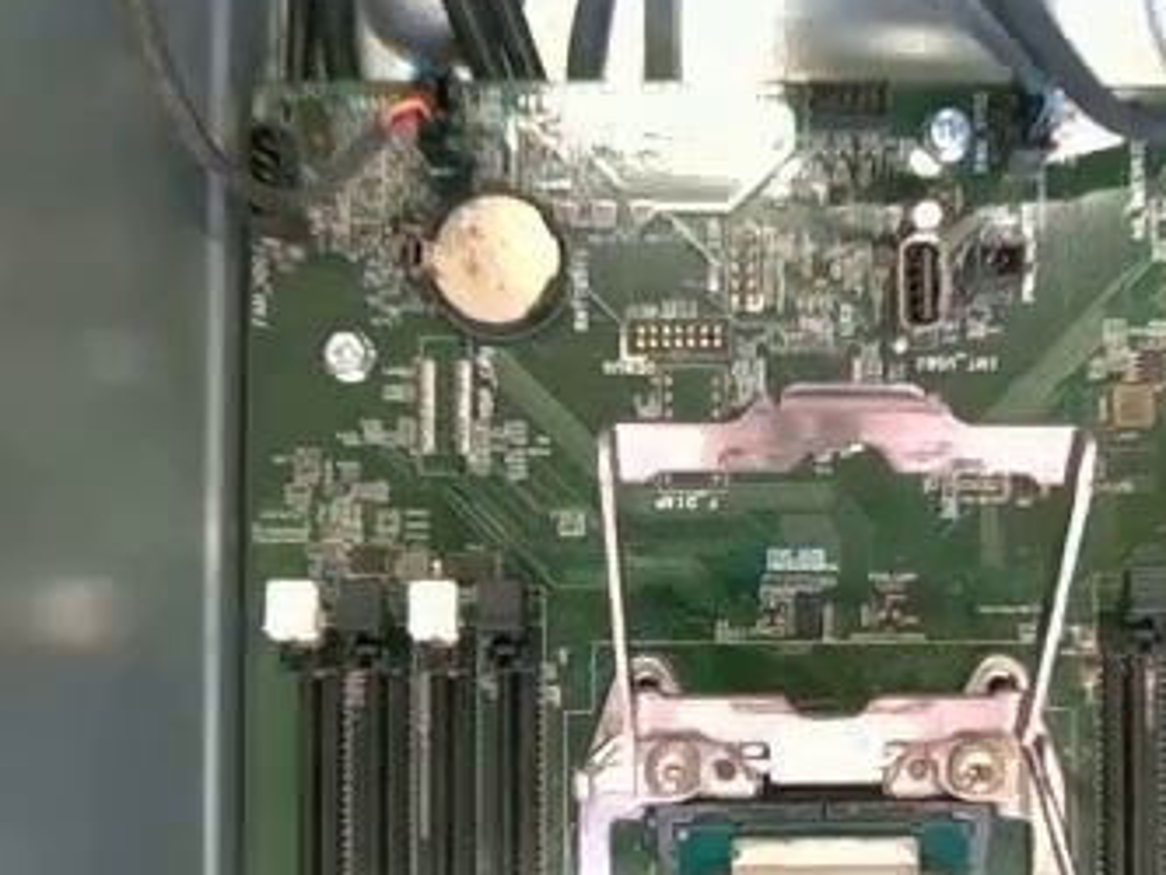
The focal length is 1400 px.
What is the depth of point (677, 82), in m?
0.23
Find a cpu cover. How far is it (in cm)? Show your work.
Position in the image: (856, 442)
Opposite edges: (617, 432), (1073, 436)
Span in the image = sqrt((1073 - 617)**2 + (436 - 432)**2) = 456 px
Physical span ~ 7.2 cm
Depth = focal length * physical span / span in the image = 1400 * 7.2 / 456 = 22.1 cm
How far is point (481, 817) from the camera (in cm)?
21.5
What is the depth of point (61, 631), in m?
0.17
